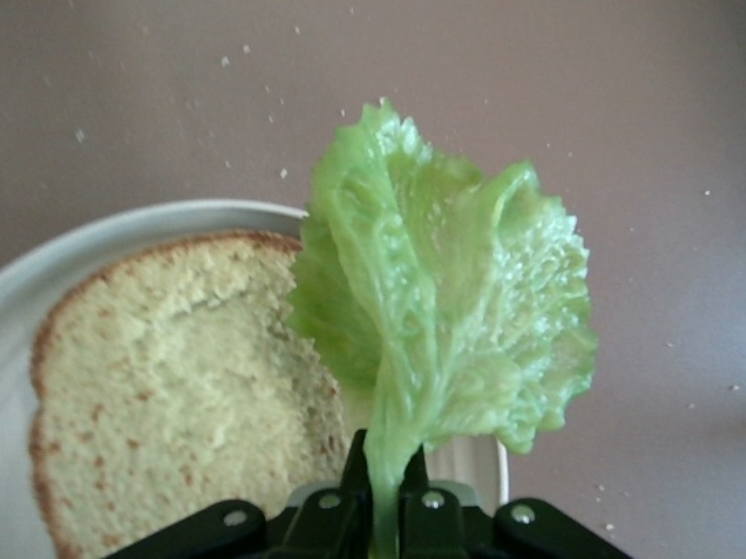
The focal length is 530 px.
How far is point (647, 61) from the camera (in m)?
0.33
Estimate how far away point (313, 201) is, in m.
0.15
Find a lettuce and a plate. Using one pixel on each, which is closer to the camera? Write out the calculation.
Lettuce: at (441, 295), depth ≈ 13.5 cm
Plate: at (22, 291), depth ≈ 16.9 cm
Comparison: 13.5 < 16.9
Answer: lettuce
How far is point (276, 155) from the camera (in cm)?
23.3
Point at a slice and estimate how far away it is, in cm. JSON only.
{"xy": [184, 401], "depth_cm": 17.7}
